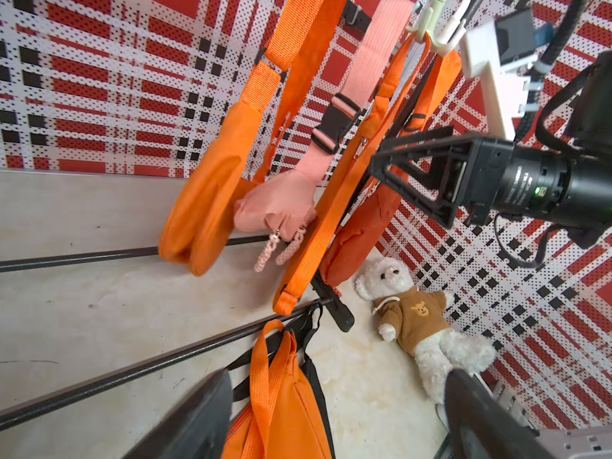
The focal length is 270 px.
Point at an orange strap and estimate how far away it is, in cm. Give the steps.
Pixel: (377, 121)
Edge pixels: (278, 313), (404, 67)
Size in pixels = √((404 − 278)² + (313 − 67)²) = 276 px
True size ≈ 35.2 cm
Distance = focal length × true size ÷ size in pixels = 270 × 35.2 ÷ 276 = 34.4 cm
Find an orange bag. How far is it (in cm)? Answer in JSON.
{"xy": [277, 440], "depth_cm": 33.6}
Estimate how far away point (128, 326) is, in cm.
36.4
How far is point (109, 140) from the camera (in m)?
0.525
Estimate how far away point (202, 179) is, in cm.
31.7
